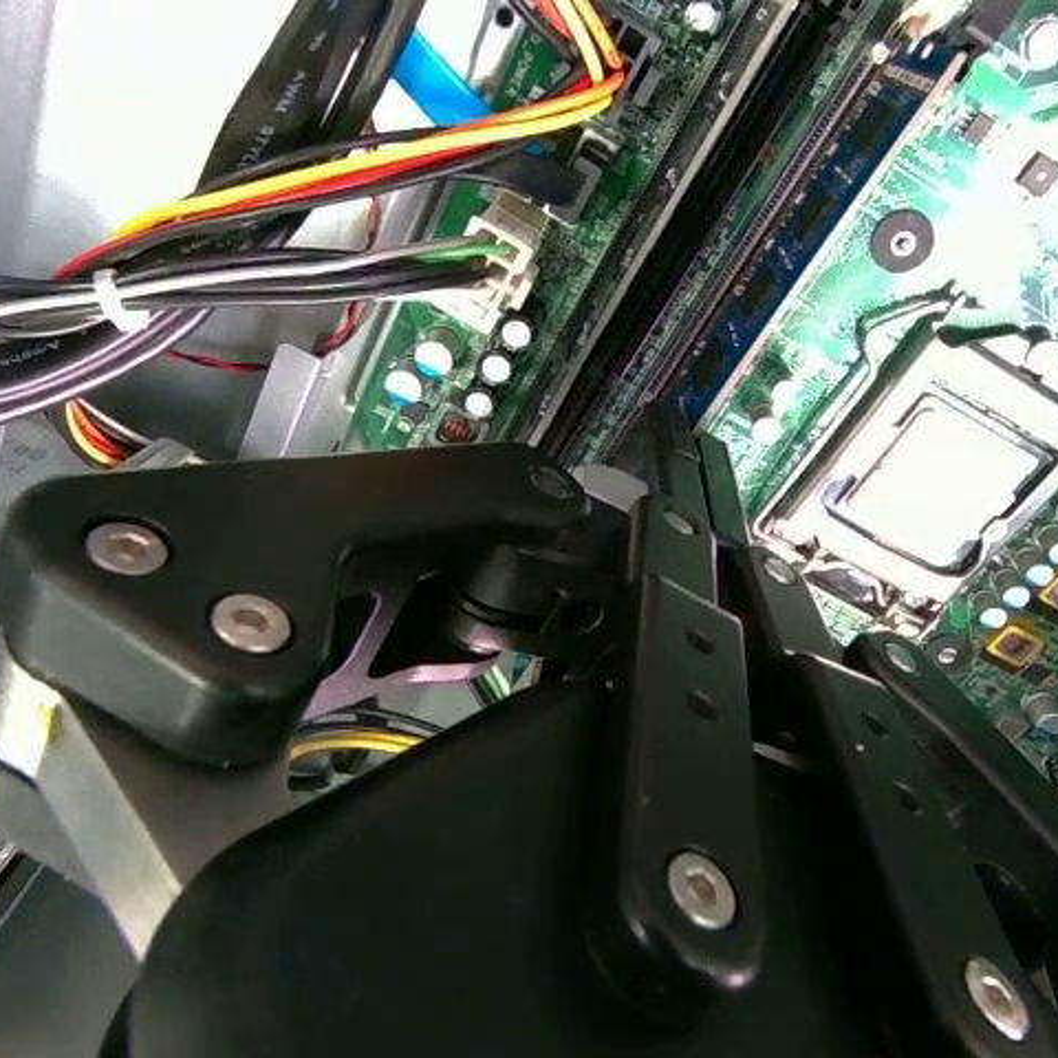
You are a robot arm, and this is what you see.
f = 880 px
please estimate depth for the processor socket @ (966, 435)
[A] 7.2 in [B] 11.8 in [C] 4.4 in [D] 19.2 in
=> A
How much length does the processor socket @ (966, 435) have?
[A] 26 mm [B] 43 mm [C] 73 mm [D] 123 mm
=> C
